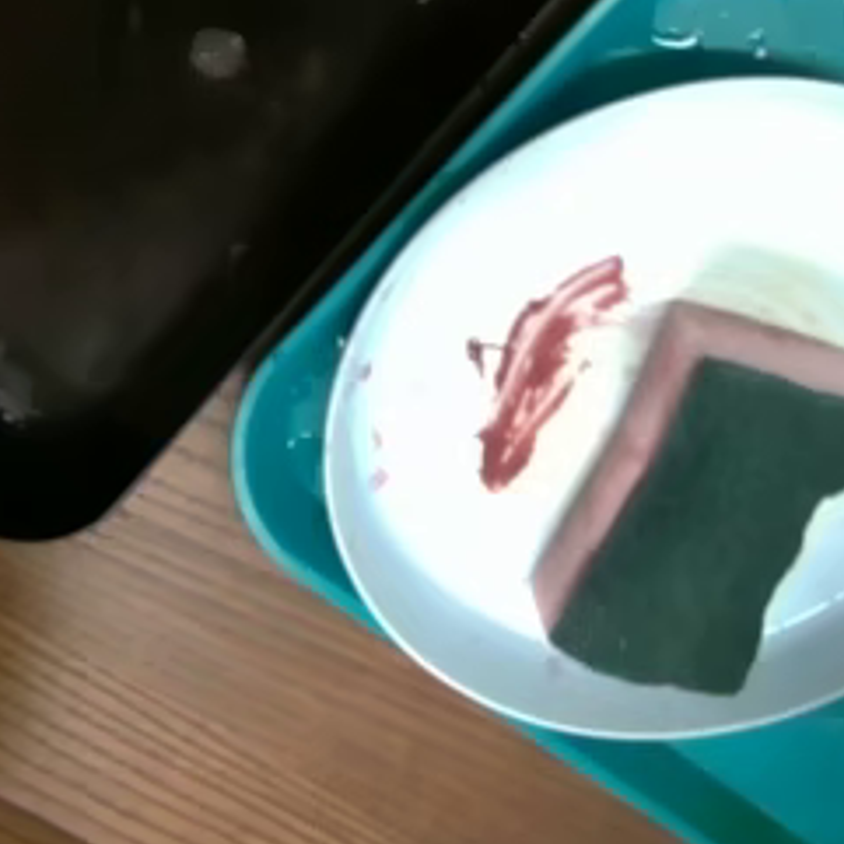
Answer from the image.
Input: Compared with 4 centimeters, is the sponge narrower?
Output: no
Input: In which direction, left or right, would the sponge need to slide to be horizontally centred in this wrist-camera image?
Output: left
